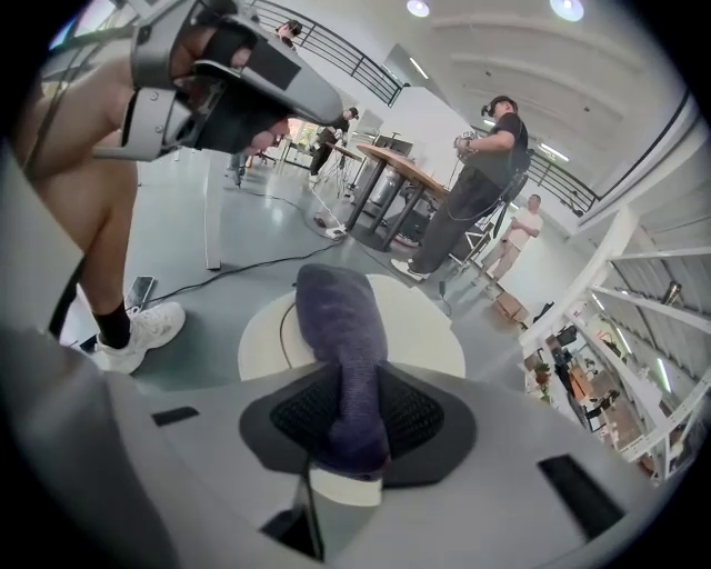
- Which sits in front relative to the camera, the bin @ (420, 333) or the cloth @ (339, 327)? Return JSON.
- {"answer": "cloth"}
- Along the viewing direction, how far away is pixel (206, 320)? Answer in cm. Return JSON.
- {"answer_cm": 42}
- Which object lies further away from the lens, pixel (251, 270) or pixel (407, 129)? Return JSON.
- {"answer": "pixel (407, 129)"}
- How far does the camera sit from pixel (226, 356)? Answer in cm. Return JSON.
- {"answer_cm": 38}
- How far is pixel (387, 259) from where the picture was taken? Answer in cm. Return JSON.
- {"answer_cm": 151}
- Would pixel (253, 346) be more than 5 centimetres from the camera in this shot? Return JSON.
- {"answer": true}
